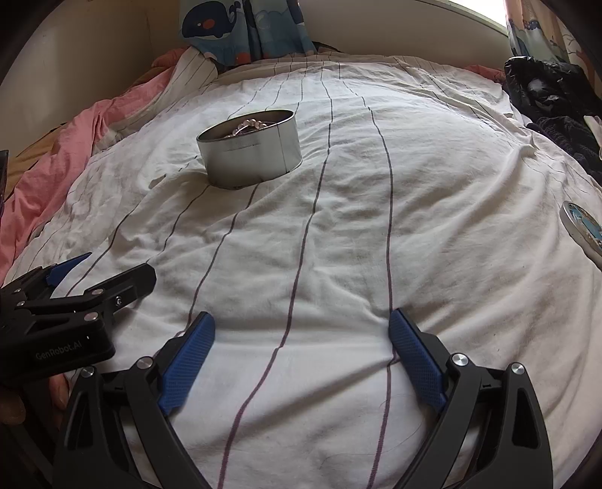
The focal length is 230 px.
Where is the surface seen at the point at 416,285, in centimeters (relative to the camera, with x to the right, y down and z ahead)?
(6.1, 1.8, 11.2)

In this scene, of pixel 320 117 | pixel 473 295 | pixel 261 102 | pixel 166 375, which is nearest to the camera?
pixel 166 375

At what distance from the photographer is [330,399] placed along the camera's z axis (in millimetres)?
74

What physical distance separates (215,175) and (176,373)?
0.17 metres

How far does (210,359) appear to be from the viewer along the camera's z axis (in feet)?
0.30

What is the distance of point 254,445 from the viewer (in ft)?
0.20

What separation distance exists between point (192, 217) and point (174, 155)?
13.9 centimetres

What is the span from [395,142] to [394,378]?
204mm

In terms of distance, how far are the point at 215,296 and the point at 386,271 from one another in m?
0.10

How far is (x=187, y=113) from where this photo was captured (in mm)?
419

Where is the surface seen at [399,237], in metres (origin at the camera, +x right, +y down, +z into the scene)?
(0.061, -0.010, 0.136)

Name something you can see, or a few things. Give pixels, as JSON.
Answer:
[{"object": "lid", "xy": [583, 230]}]

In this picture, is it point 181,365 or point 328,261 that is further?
point 328,261

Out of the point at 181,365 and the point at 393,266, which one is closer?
the point at 181,365

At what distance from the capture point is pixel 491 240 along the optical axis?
0.11 m

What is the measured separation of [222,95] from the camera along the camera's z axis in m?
0.51

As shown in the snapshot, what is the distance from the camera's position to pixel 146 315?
0.11m

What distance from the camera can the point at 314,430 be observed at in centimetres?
6.5
